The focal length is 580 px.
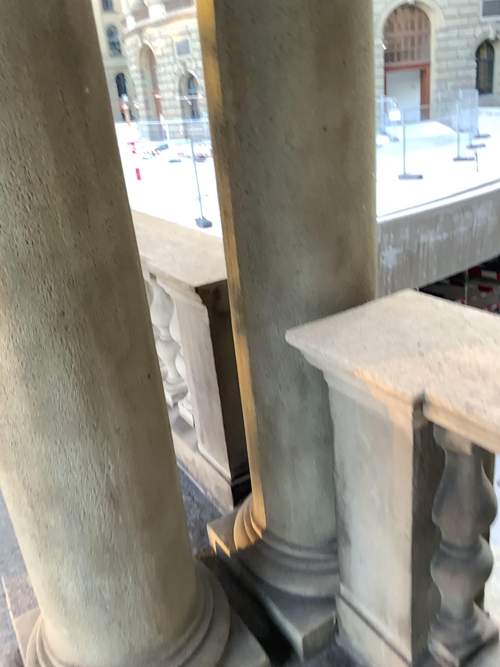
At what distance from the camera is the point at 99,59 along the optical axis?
3.53 ft

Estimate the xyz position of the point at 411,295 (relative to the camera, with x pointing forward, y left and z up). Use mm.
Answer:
(1427, -396, 93)

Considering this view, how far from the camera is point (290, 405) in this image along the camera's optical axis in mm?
1571

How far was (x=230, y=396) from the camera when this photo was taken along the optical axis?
6.34ft

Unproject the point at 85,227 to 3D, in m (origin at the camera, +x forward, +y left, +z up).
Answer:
(1.09, 0.31, 0.20)

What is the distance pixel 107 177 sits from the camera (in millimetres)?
1125

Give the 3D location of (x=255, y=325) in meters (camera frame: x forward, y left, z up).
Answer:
(1.53, -0.01, 0.02)

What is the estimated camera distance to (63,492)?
1.25 metres

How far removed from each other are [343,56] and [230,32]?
0.25 metres

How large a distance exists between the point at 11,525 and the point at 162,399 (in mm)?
467

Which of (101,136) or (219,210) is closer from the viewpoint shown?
(101,136)

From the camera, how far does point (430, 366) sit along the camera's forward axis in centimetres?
110

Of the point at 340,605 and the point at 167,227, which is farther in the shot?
the point at 167,227

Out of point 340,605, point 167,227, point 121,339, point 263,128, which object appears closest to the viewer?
point 121,339

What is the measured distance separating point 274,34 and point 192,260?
2.94ft

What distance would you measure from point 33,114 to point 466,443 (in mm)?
1028

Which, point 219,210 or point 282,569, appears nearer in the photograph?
point 219,210

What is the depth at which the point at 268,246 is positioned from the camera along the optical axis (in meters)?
1.42

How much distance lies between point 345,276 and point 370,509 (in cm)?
57

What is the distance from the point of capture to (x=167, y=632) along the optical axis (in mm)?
1490

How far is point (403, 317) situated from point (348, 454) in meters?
0.36

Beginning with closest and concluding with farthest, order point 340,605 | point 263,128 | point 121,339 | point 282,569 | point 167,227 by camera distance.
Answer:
point 121,339, point 263,128, point 340,605, point 282,569, point 167,227

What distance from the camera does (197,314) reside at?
6.59ft
